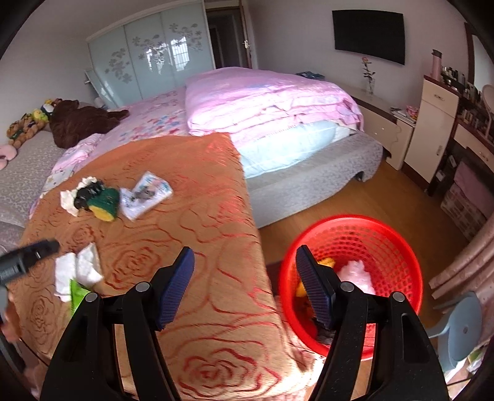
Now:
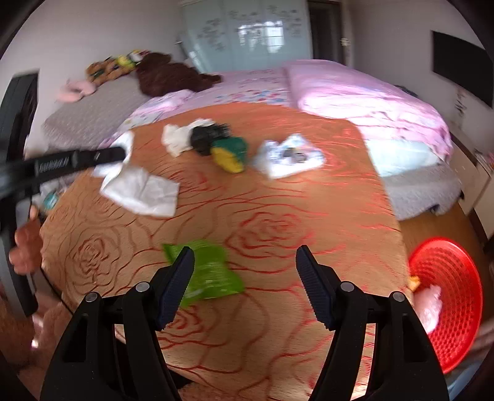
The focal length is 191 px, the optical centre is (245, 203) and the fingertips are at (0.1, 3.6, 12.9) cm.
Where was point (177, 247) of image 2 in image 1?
[79, 291]
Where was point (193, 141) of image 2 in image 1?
[76, 204]
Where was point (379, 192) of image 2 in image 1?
[228, 201]
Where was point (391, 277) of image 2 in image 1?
[234, 283]
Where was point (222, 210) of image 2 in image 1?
[102, 255]
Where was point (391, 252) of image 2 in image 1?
[235, 259]
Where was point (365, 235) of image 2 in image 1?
[207, 249]
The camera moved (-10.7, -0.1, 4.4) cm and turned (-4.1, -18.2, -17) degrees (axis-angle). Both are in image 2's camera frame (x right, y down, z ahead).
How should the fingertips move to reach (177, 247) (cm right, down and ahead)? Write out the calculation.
In image 1: (79, 291)
Lens distortion: too large to triangulate
Estimated depth: about 15.7 cm
Right of the camera: about -6.0 cm
Down from the camera: about 3.9 cm
From the fingertips = (right, down, depth) - fingertips = (-6.0, 3.9, 15.7) - (0.1, 3.6, 12.9) = (-6.1, 0.3, 2.8) cm
Between the fingers? no
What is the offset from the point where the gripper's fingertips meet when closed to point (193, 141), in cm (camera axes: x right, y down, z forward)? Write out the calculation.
In image 1: (76, 204)
Lens distortion: too large to triangulate
Estimated depth: about 24.3 cm
Right of the camera: about -7.0 cm
Down from the camera: about -8.4 cm
From the fingertips = (right, down, depth) - fingertips = (-7.0, -8.4, 24.3) - (0.1, 3.6, 12.9) = (-7.1, -12.0, 11.4) cm
Between the fingers? no
